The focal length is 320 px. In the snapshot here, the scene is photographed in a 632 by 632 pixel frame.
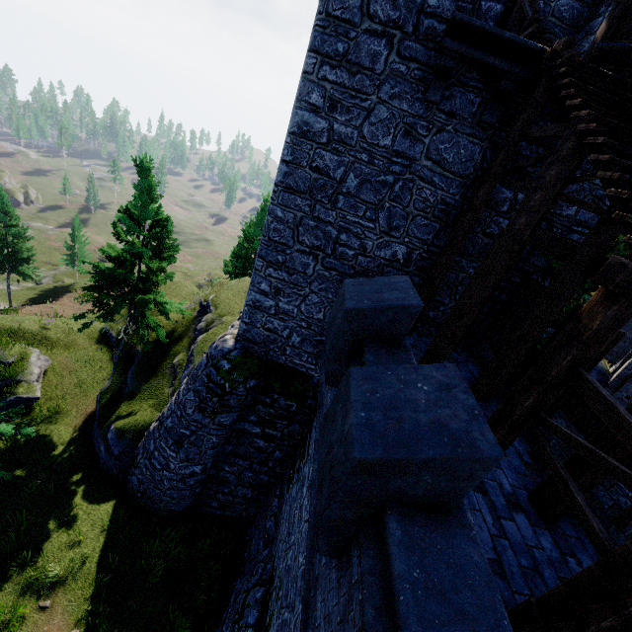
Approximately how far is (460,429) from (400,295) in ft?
10.0

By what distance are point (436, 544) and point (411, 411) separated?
46.9 inches

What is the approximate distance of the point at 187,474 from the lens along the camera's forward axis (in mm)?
11641

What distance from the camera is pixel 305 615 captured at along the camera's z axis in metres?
4.19

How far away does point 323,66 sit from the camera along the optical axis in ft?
22.8

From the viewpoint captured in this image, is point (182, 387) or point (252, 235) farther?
point (252, 235)

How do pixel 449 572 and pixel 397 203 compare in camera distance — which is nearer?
pixel 449 572

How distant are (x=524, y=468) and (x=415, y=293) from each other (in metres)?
3.78

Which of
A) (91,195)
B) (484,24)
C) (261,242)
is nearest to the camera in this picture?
(484,24)

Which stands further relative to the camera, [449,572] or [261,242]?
[261,242]

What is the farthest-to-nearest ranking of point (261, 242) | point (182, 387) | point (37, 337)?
point (37, 337)
point (182, 387)
point (261, 242)

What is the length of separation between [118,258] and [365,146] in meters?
12.8

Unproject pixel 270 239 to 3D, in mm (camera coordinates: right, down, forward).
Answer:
(-1293, -2155, 8898)

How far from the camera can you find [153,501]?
40.3 feet

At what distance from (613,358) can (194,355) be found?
34687 millimetres

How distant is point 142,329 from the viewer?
15117 mm

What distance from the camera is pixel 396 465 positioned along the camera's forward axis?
290 cm

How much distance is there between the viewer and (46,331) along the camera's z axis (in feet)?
62.9

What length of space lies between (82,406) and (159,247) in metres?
9.29

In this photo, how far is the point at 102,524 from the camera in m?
11.6

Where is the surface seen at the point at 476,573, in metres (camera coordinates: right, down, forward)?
(1.44, 2.30, 2.83)

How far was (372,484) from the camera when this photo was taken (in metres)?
3.05

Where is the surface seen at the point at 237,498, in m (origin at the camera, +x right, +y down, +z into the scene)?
(-3.22, 7.47, 12.96)
